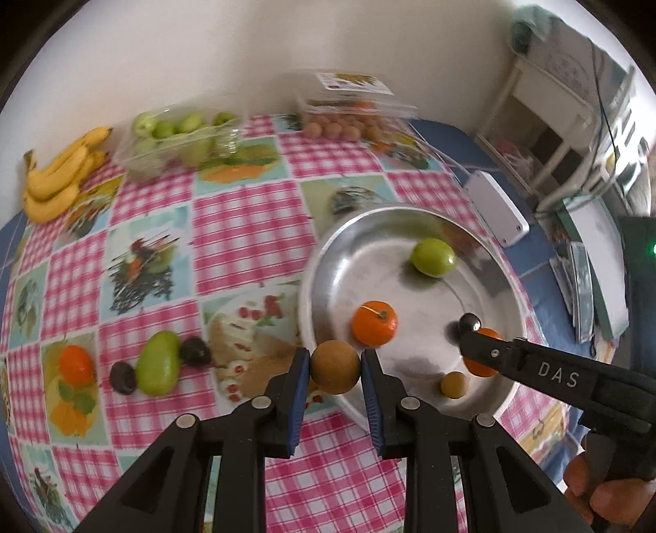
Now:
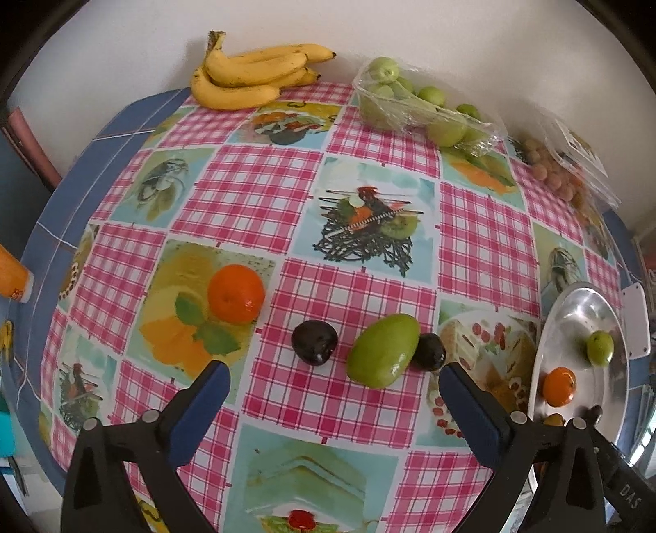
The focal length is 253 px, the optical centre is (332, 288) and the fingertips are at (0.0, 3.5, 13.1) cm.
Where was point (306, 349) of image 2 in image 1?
[118, 386]
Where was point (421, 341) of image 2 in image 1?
[183, 346]
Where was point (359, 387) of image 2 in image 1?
[165, 400]
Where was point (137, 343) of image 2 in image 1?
[52, 430]
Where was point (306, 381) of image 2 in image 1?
[135, 409]
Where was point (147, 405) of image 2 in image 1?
[75, 472]
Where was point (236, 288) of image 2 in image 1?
[72, 362]
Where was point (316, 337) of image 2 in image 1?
[119, 374]
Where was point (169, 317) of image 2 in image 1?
[59, 402]
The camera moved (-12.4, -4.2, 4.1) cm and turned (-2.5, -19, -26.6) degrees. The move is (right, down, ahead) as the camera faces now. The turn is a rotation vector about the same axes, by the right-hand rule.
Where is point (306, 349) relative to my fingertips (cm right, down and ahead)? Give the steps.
Match in image 1: (118, 386)
Lens distortion: too large to triangulate
Depth ≈ 15.4 cm
Right of the camera = (x - centre x) * depth / focal length = (306 - 332) * 15.4 / 253 = -1.6 cm
Down from the camera = (y - centre y) * depth / focal length = (349 - 288) * 15.4 / 253 = 3.7 cm
From the fingertips = (right, down, depth) - fingertips = (-1.6, 3.7, 15.4) - (0.0, 3.5, 13.1) = (-1.6, 0.2, 2.3) cm
Between the fingers? no
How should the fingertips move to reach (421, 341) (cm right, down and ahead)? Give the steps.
Match in image 1: (183, 346)
Lens distortion: too large to triangulate
Depth ≈ 16.0 cm
Right of the camera ≈ 6.0 cm
Down from the camera ≈ 3.5 cm
From the fingertips = (right, down, depth) - fingertips = (6.0, 3.5, 16.0) - (0.0, 3.5, 13.1) = (6.0, 0.0, 2.9) cm
Between the fingers? no
